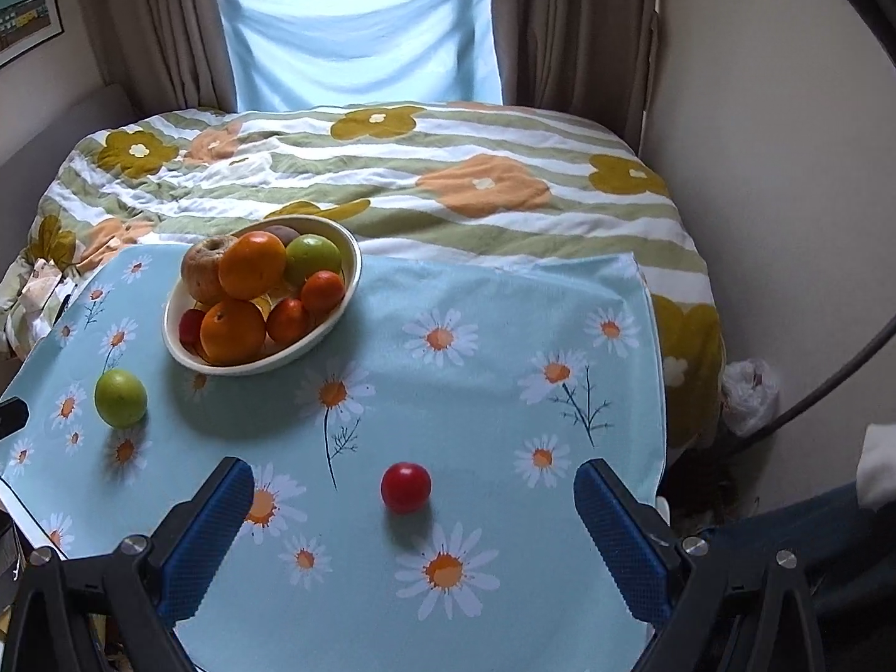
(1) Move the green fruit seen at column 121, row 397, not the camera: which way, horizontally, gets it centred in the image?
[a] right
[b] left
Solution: [a]
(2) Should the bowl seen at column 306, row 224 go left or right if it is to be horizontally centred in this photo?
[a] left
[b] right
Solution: [b]
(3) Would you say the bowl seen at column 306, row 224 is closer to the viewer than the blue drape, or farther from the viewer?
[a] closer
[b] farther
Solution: [a]
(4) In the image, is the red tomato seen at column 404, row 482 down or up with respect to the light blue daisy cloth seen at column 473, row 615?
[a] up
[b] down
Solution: [a]
